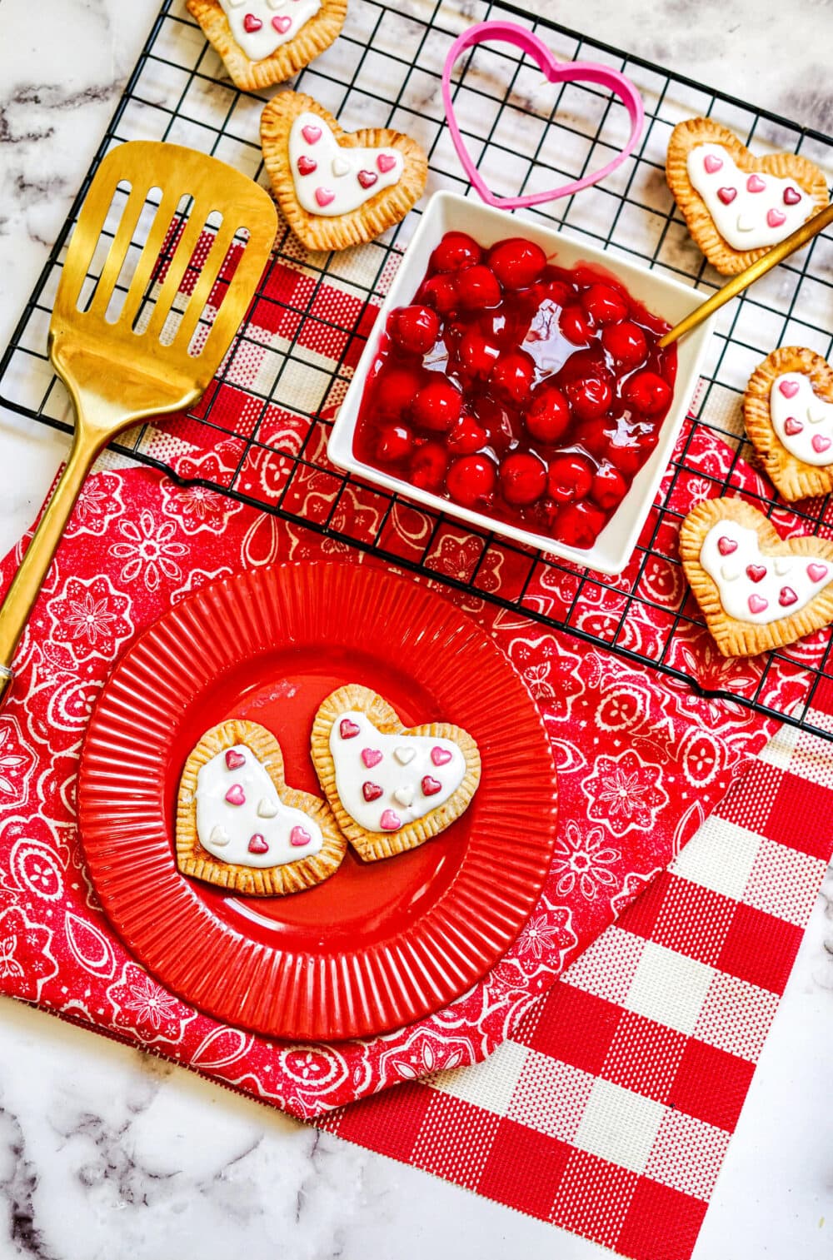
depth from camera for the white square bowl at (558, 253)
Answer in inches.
About 28.5 inches
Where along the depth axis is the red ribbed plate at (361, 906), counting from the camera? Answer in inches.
About 29.8 inches
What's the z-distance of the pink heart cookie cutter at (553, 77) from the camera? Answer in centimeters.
About 75.7 centimeters
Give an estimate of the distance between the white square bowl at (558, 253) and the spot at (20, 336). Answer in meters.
About 0.255 meters
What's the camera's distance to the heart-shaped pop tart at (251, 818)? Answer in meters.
About 0.739 meters
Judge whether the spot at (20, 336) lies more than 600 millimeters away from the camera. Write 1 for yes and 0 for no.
1
